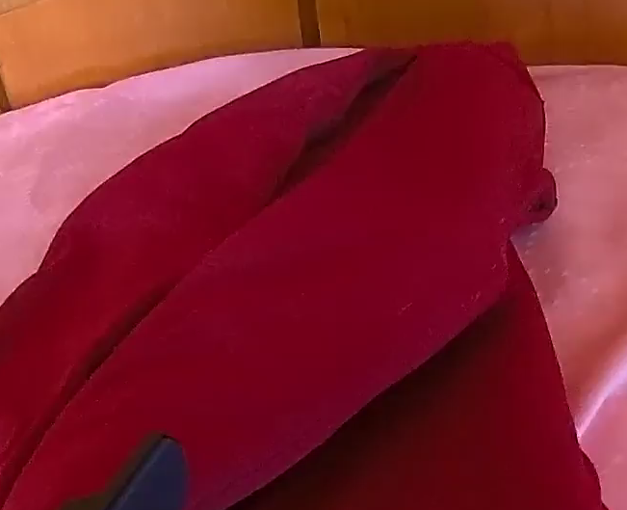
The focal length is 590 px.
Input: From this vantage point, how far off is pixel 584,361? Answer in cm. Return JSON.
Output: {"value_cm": 26.7}
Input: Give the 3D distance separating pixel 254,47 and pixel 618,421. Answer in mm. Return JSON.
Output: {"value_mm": 566}
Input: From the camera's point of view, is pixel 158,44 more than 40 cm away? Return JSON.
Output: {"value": true}
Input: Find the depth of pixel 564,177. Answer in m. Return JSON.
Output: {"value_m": 0.388}
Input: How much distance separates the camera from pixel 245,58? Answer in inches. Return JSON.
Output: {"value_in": 24.5}
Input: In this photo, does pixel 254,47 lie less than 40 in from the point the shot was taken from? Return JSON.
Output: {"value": true}
